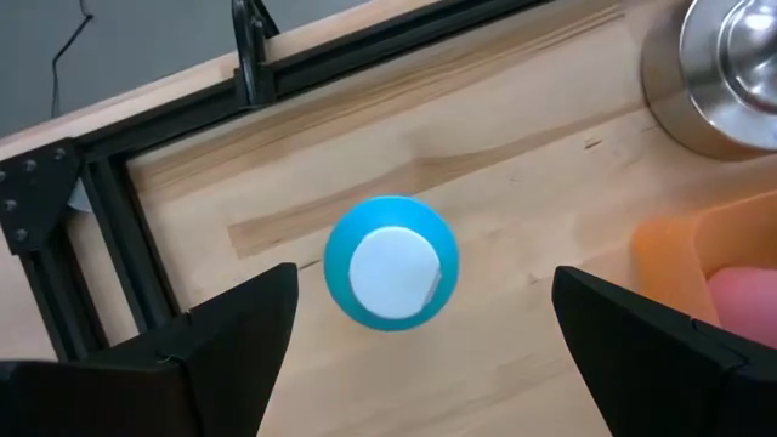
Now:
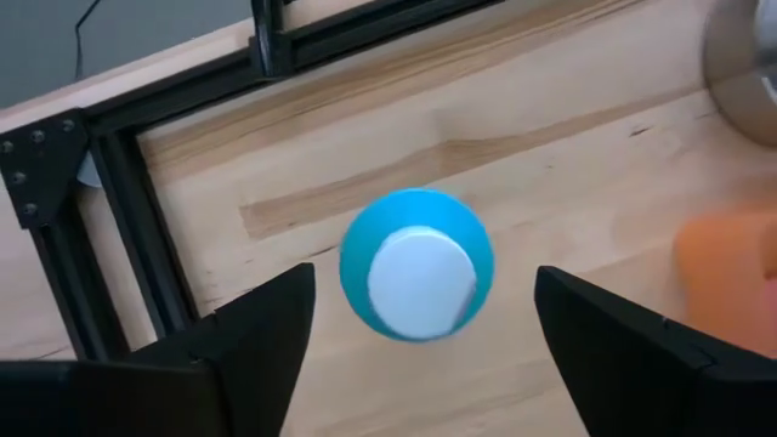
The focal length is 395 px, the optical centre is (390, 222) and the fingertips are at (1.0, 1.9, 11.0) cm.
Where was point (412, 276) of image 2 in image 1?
[388, 266]
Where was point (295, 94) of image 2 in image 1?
[278, 119]
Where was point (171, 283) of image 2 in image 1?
[161, 302]
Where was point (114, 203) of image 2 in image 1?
[105, 226]
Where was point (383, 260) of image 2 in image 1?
[362, 254]
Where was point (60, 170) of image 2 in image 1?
[51, 196]
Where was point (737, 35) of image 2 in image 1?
[668, 61]
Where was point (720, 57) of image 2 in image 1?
[655, 79]
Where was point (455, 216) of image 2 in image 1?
[424, 217]
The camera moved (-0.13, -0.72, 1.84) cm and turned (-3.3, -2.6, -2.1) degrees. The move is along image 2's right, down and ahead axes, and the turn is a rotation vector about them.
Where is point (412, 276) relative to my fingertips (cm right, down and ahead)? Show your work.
Match in image 1: (388, 266)
Lens distortion: small
With the camera's turn undone = (388, 266) rotated by (3.3, 2.6, 2.1) degrees = (405, 243)
Disparity in y = 243 - 276 = -33 px
Pixels from centre = 243 - 222 = 21 px
Depth = (focal length · move down - pixels from centre · move ahead) / disparity = (395 · (-0.72) - 21 · 1.84) / (-33) = (-284.4 - 38.64) / (-33) = -323.04 / (-33) = 9.8 cm
Right of the camera = (x - centre x) · depth / focal length = (412 - 390) · 9.8 / 395 = 0.5 cm
Down from the camera = (y - centre y) · depth / focal length = (276 - 222) · 9.8 / 395 = 1.3 cm
From the fingertips = (right, down, depth) - fingertips = (0.5, 1.3, 9.8) - (1.0, 1.9, 11.0) = (-0.5, -0.6, -1.2) cm
If I closed now, would that point be between the fingertips? yes
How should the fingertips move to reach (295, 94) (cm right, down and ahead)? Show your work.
Match in image 1: (278, 119)
Lens distortion: small
With the camera's turn undone = (278, 119) rotated by (3.3, 2.6, 2.1) degrees = (300, 92)
Disparity in x = 300 - 295 = 5 px, too small to triangulate
Depth by eye ≈ 25.9 cm
Right of the camera = (x - centre x) · depth / focal length = (295 - 390) · 25.9 / 395 = -6.2 cm
Down from the camera = (y - centre y) · depth / focal length = (94 - 222) · 25.9 / 395 = -8.4 cm
From the fingertips = (right, down, depth) - fingertips = (-6.2, -8.4, 25.9) - (1.0, 1.9, 11.0) = (-7.2, -10.3, 14.9) cm
If I closed now, would that point be between the fingertips? no
